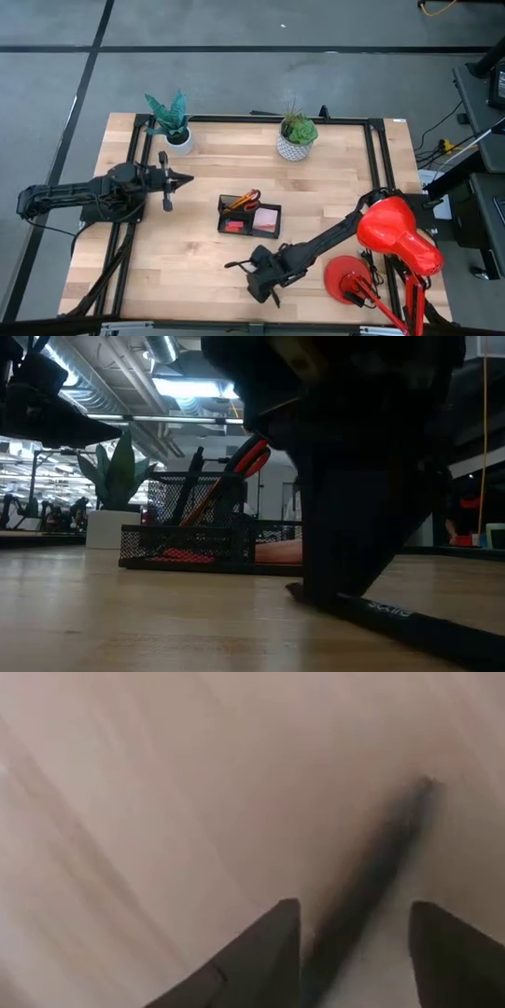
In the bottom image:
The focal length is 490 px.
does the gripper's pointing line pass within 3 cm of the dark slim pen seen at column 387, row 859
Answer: Yes.
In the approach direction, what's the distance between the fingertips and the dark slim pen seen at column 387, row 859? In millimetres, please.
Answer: Estimated 6 mm.
